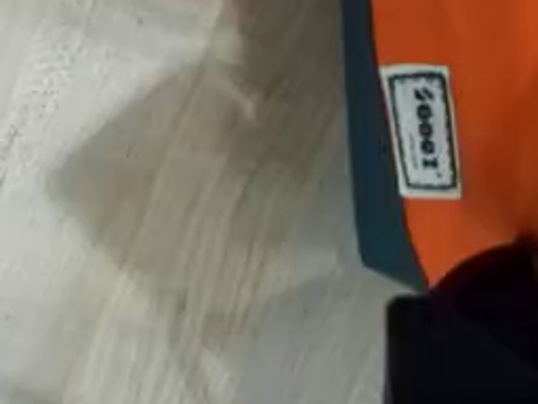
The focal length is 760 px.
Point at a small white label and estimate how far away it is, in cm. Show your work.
Position in the image: (417, 89)
Edges: (414, 65), (429, 197)
Size in the image = √((429 - 414)² + (197 - 65)²) = 133 px
Real size ≈ 3.4 cm
Depth = focal length · real size / size in the image = 760 · 3.4 / 133 = 19.4 cm
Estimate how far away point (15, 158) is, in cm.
23.1
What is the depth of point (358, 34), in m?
0.233
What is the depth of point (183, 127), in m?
0.240
